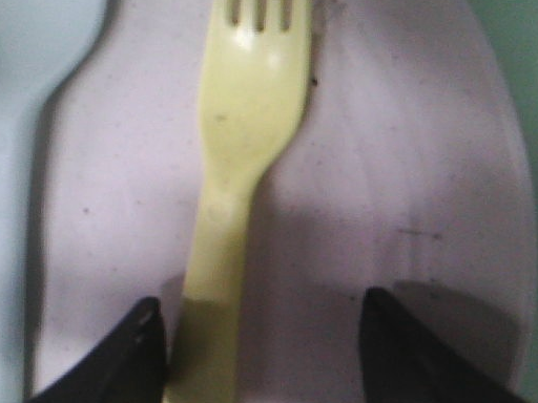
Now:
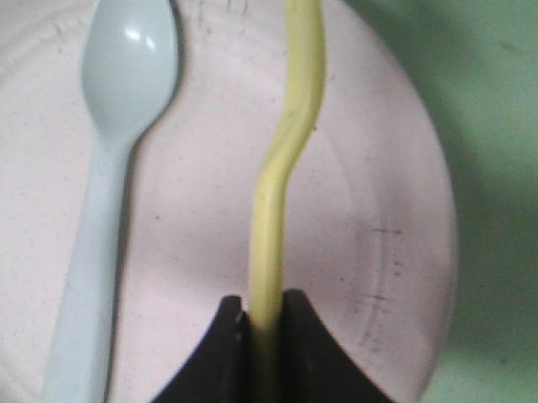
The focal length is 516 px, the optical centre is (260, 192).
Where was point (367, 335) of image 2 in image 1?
hidden
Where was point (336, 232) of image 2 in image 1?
[344, 232]
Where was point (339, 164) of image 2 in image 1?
[351, 135]
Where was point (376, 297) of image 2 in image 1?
hidden
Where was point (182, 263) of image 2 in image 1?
[124, 277]
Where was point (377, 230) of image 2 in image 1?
[407, 232]
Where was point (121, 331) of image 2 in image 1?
[39, 370]
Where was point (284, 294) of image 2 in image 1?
on the gripper
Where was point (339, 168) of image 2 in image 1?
[351, 141]
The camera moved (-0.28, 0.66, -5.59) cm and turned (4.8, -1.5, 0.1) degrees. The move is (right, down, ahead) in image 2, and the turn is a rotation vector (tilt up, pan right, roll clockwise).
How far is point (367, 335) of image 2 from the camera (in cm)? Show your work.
Same point in image 1: hidden, so can't triangulate
Depth by eye: about 17.5 cm
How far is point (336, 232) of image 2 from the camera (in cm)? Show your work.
Same point in image 1: (344, 232)
Lens distortion: small
With the camera's turn undone = (344, 232) rotated by (-4.8, 1.5, -0.1) degrees = (359, 276)
Disparity in y = 276 - 232 = 44 px
Pixels from centre = 276 - 192 = 84 px
Depth = (focal length * move down - pixels from centre * move ahead) / disparity = (516 * 0.66 - 84 * (-5.59)) / 44 = (340.56 - (-469.56)) / 44 = 810.12 / 44 = 18.4 cm
